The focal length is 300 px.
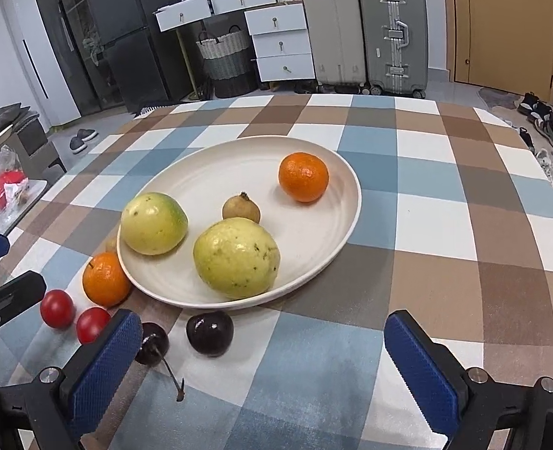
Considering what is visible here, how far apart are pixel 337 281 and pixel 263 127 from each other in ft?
0.976

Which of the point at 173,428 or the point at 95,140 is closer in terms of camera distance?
the point at 173,428

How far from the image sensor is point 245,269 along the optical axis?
0.602 feet

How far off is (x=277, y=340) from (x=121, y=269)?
0.470 ft

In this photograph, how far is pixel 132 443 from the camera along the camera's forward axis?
0.143 m

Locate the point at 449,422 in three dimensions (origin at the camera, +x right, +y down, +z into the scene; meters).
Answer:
(0.048, 0.053, 0.056)

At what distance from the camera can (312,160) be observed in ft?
0.867

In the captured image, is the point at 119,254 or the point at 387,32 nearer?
the point at 119,254

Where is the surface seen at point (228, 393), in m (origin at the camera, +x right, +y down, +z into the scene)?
(-0.030, 0.110, 0.169)

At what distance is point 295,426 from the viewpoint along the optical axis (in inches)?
5.79

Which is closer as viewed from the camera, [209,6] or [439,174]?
[439,174]

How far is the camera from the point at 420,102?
43.7 cm

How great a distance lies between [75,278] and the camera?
0.266 m

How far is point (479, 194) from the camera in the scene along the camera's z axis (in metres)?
0.261

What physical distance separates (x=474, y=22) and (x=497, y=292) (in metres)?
2.595

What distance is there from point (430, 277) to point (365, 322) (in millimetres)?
66

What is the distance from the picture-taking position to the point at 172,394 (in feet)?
0.558

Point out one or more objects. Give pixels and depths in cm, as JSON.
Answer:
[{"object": "cream plate", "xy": [336, 230], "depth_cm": 24.8}]
